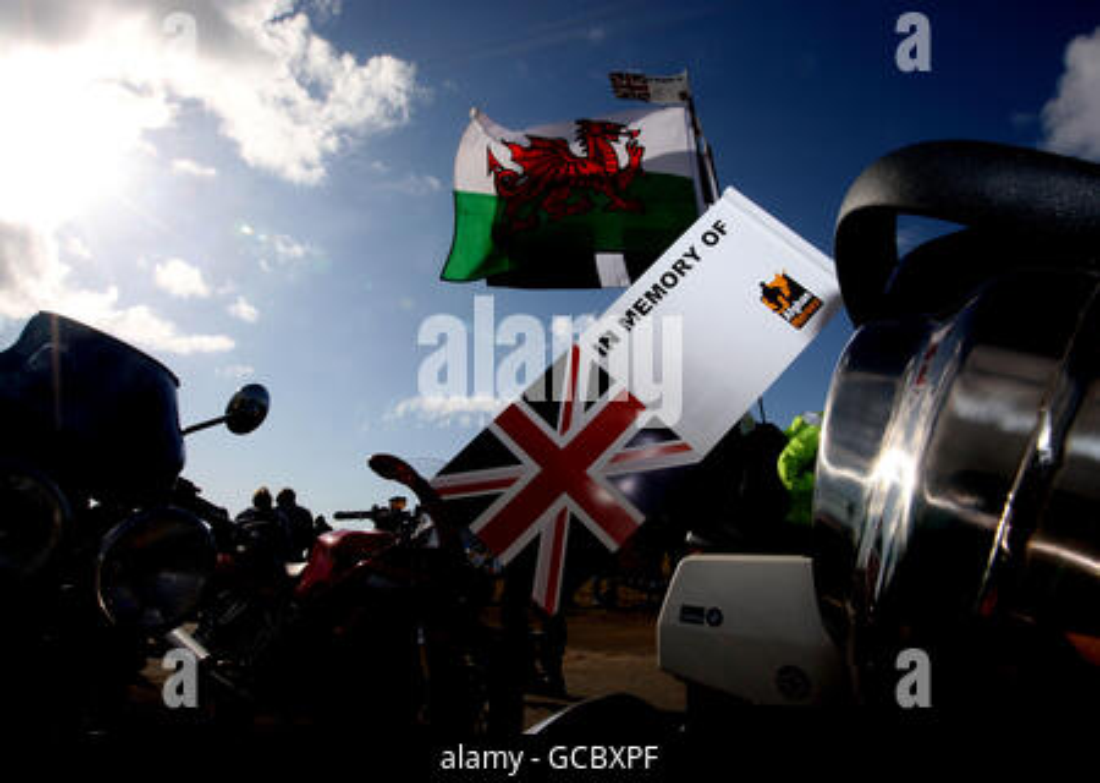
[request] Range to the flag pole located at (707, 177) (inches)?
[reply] It's 109.4 inches away.
